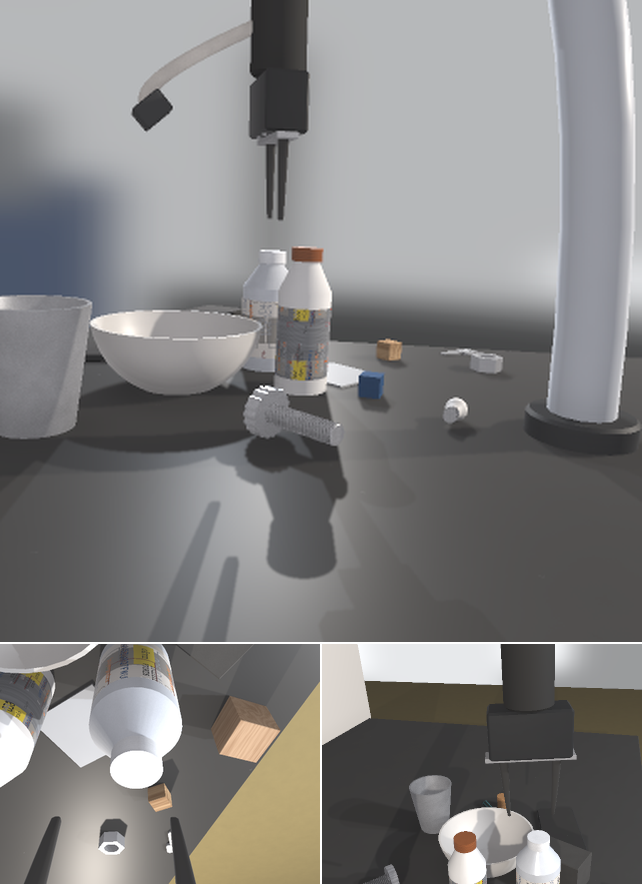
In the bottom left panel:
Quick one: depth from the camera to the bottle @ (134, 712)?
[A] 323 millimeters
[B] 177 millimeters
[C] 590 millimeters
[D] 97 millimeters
[B] 177 millimeters
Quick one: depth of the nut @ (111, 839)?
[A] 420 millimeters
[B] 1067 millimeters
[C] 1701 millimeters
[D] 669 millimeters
[A] 420 millimeters
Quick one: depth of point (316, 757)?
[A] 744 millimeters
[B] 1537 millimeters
[B] 1537 millimeters
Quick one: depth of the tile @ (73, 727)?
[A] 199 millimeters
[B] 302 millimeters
[B] 302 millimeters
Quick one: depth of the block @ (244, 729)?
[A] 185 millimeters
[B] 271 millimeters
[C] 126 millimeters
[B] 271 millimeters
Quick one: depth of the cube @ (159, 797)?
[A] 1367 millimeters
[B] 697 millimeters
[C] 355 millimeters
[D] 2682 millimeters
[C] 355 millimeters
